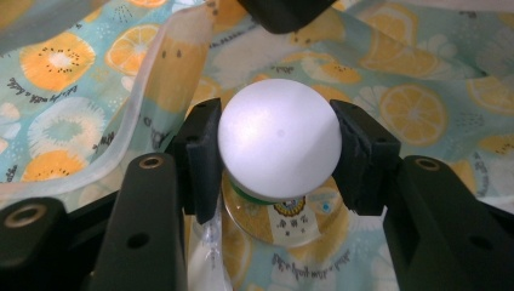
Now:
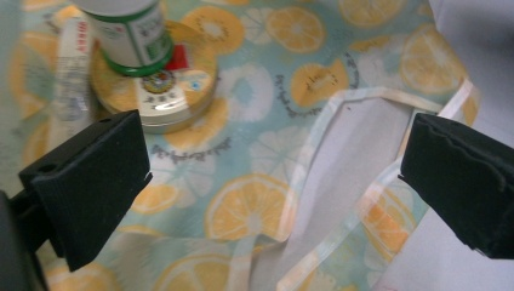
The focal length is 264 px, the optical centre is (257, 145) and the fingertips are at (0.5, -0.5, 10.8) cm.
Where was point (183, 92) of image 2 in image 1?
[315, 216]
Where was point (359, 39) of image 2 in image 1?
[493, 132]
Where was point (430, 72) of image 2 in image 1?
out of view
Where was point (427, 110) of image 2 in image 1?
out of view
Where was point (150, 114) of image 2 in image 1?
[284, 242]
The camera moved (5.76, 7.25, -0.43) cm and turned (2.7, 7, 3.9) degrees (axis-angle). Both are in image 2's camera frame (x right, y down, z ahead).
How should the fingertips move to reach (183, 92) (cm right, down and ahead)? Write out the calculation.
Match in image 1: (315, 216)
Lens distortion: small
Corrected for the turn = (315, 216) rotated by (-2.7, -7, -3.9) degrees = (288, 225)
Shift in y = 225 − 92 = 133 px
Pixels from centre = 225 − 145 = 80 px
Depth = (focal length × move down − pixels from centre × move ahead) / shift = (264 × 7.25 − 80 × (-0.43)) / 133 = (1914 − (-34.4)) / 133 = 1948.4 / 133 = 14.6 cm
Right of the camera = (x − centre x) × depth / focal length = (183 − 257) × 14.6 / 264 = -4.1 cm
Down from the camera = (y − centre y) × depth / focal length = (92 − 145) × 14.6 / 264 = -2.9 cm
Offset = (right, down, depth) − fingertips = (-4.1, -2.9, 14.6) − (0.5, -0.5, 10.8) = (-4.6, -2.4, 3.8) cm
Would the fingertips close on that exact spot? no
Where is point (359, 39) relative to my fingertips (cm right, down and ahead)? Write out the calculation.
Match in image 1: (493, 132)
Lens distortion: small
Corrected for the turn = (493, 132) rotated by (-2.7, -7, -3.9) degrees = (439, 132)
Shift in y = 132 − 39 = 93 px
Pixels from centre = 132 − 145 = -13 px
Depth = (focal length × move down − pixels from centre × move ahead) / shift = (264 × 7.25 − (-13) × (-0.43)) / 93 = (1914 − 5.59) / 93 = 1908.41 / 93 = 20.5 cm
Right of the camera ≈ 8.0 cm
Down from the camera ≈ -8.3 cm
Offset = (right, down, depth) − fingertips = (8.0, -8.3, 20.5) − (0.5, -0.5, 10.8) = (7.5, -7.8, 9.7) cm
Would the fingertips close on that exact spot? no
